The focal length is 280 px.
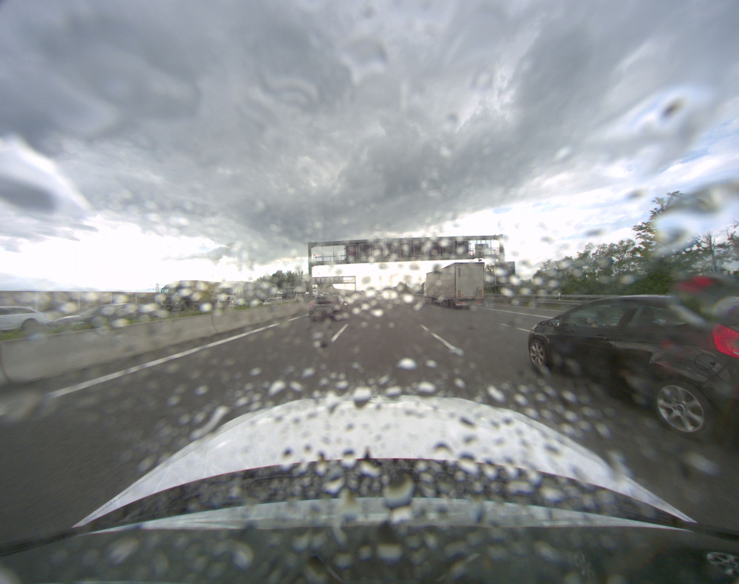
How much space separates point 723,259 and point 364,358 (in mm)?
43843

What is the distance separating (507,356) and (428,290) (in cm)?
3064

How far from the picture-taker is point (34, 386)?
4823 millimetres

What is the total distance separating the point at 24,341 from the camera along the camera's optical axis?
5.07 m

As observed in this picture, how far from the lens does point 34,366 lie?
512 cm

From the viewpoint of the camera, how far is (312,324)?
46.6 feet

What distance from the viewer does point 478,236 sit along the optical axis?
36156 millimetres

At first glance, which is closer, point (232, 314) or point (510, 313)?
point (232, 314)

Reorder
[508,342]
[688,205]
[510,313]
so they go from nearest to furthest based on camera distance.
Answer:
[508,342] < [510,313] < [688,205]

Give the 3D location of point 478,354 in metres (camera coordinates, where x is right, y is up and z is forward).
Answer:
(2.53, -1.53, 6.73)

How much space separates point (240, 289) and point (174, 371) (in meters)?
38.6

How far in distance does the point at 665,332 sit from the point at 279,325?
13360 millimetres

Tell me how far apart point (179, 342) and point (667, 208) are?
138ft

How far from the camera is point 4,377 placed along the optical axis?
469 centimetres

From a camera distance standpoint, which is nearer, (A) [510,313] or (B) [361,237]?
(A) [510,313]

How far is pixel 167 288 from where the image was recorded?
35054 mm

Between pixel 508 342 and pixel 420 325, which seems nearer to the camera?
pixel 508 342

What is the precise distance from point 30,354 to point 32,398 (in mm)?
1395

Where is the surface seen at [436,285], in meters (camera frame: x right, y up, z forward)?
(6.98, 0.55, 31.19)

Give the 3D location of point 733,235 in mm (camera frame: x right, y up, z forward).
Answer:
(34471, 5173, 26541)

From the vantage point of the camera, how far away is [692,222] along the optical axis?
30302 mm

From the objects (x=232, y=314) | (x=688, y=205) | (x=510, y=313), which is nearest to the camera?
(x=232, y=314)

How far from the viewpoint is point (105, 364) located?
20.5ft
